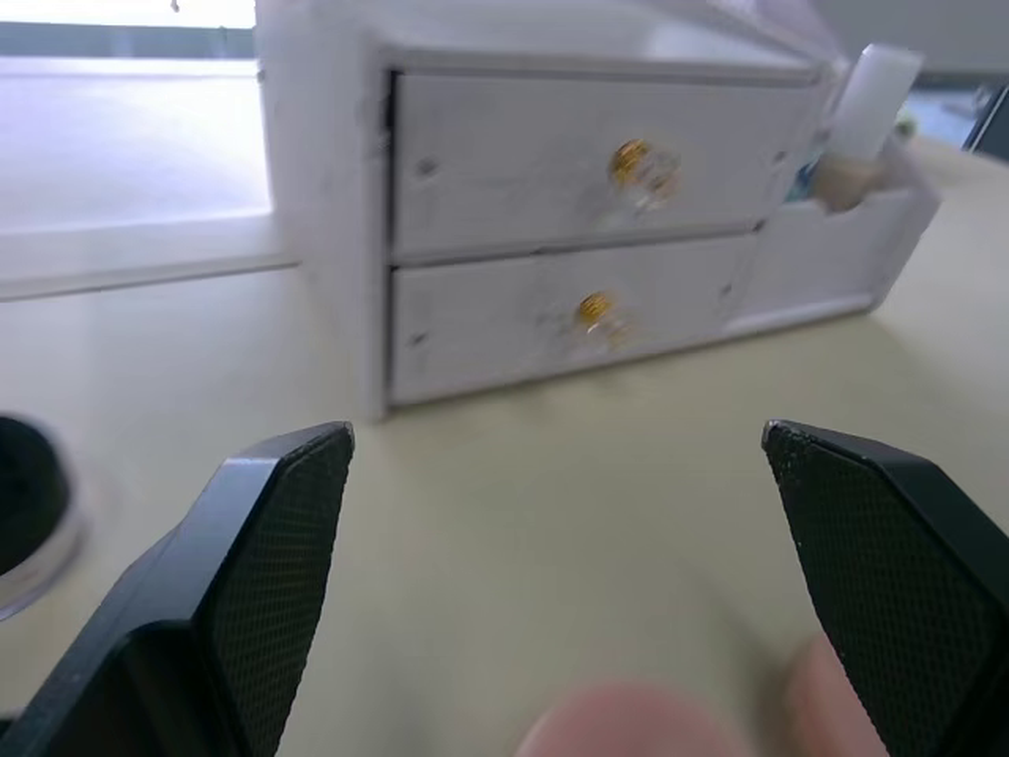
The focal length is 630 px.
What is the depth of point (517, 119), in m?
0.17
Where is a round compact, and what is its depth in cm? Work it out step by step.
Position in the image: (40, 519)
Edges: (41, 434), (41, 595)
Size in pixels = 595 − 434 = 161 px
Real size ≈ 4.1 cm
Depth = focal length × real size ÷ size in pixels = 630 × 4.1 ÷ 161 = 16.0 cm
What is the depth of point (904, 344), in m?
0.30
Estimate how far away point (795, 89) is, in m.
0.21
